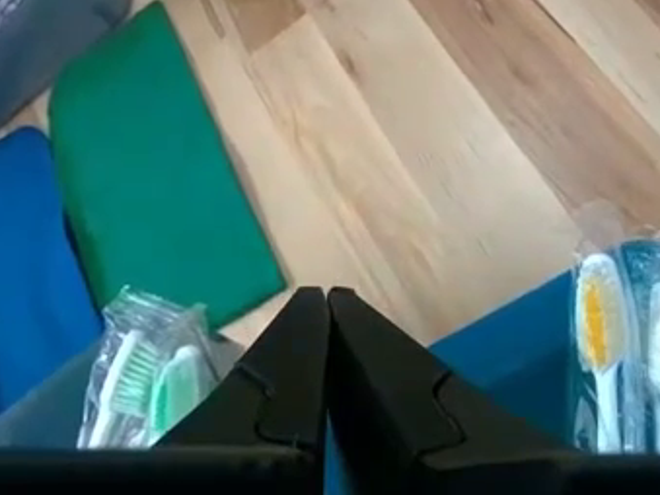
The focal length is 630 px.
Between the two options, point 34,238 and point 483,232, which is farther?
point 34,238

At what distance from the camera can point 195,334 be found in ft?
0.676

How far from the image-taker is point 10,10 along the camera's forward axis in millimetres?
347

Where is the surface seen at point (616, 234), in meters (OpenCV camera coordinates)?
(0.109, -0.005, 0.250)

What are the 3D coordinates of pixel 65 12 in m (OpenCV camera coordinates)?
(-0.160, -0.142, 0.361)

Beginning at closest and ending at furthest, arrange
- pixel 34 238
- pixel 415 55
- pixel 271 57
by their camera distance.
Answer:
pixel 415 55, pixel 271 57, pixel 34 238

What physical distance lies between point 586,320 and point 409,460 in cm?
12.9

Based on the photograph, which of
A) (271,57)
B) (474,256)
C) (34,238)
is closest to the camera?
(474,256)

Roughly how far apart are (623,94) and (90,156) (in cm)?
27.8

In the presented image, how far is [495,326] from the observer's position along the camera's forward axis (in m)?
0.194

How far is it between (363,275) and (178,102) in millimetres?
150

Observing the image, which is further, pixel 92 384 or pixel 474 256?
pixel 474 256

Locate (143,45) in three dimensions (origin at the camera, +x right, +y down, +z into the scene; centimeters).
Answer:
(-11.3, -12.1, 36.5)

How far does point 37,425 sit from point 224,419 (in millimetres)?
204

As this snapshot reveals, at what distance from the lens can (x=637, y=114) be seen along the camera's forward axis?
0.257 metres

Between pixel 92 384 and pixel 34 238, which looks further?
pixel 34 238

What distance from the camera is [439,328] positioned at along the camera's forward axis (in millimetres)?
266

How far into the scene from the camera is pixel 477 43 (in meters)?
0.289

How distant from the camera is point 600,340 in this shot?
0.177m

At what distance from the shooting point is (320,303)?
9.9 cm

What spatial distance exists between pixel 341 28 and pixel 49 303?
218 millimetres

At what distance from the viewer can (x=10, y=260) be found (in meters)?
0.361

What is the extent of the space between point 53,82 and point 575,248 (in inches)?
12.68
